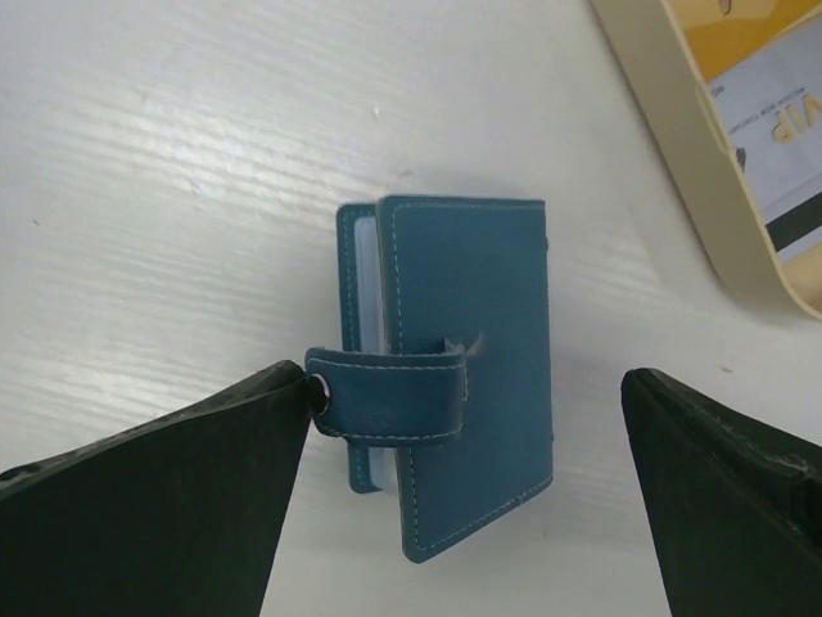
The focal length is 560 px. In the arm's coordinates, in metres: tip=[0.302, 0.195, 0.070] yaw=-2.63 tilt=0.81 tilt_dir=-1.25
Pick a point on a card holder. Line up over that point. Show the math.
Card holder: at (436, 378)
Where the gripper would land: (465, 374)
Offset right in the picture ~ -0.011 m
Offset up in the picture ~ 0.003 m
Picture right, in the arm's axes = (cos(yaw), sin(yaw)) = (cos(-2.63), sin(-2.63)) = (-0.872, -0.490)
Picture up, in the arm's axes = (-sin(yaw), cos(yaw)) = (0.490, -0.872)
Move = offset right * picture right + offset up * picture up = -0.011 * (-0.872, -0.490) + 0.003 * (0.490, -0.872) = (0.011, 0.003) m
Target = tip + move = (0.302, 0.195) + (0.011, 0.003) = (0.313, 0.198) m
Length of the move = sqrt(0.011**2 + 0.003**2) = 0.011 m
Lined up before the move (within 0.02 m)? 0.011 < 0.02, so yes
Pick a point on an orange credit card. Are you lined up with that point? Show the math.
Orange credit card: at (730, 26)
Where the gripper would land: (465, 374)
Offset right in the picture ~ 0.112 m
Offset up in the picture ~ 0.123 m
Picture right, in the arm's axes = (cos(yaw), sin(yaw)) = (cos(-2.63), sin(-2.63)) = (-0.872, -0.490)
Picture up, in the arm's axes = (-sin(yaw), cos(yaw)) = (0.490, -0.872)
Move = offset right * picture right + offset up * picture up = 0.112 * (-0.872, -0.490) + 0.123 * (0.490, -0.872) = (-0.037, -0.162) m
Target = tip + move = (0.302, 0.195) + (-0.037, -0.162) = (0.265, 0.033) m
Length of the move = sqrt((-0.037)**2 + (-0.162)**2) = 0.166 m
Lined up (within 0.02 m)? 0.166 >= 0.02, so no
